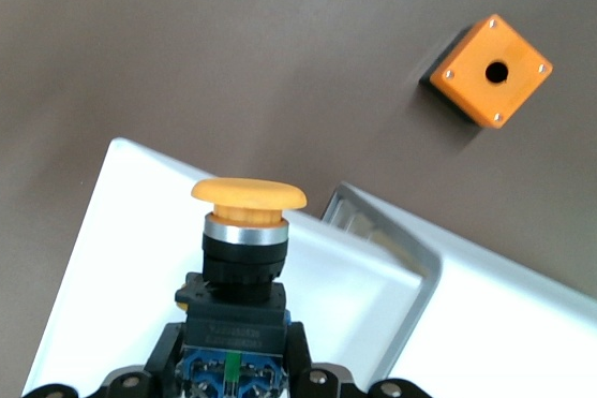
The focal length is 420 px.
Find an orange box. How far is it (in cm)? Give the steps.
Position in the image: (490, 70)
Edge pixels: (453, 43), (521, 104)
Size in pixels = sqrt((521 - 453)**2 + (104 - 43)**2) = 91 px
Physical size ~ 8.7 cm
Depth = focal length * physical size / size in pixels = 420 * 8.7 / 91 = 40.2 cm
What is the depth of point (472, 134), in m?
0.46
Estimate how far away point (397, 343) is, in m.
0.22
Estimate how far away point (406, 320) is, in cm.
22.1
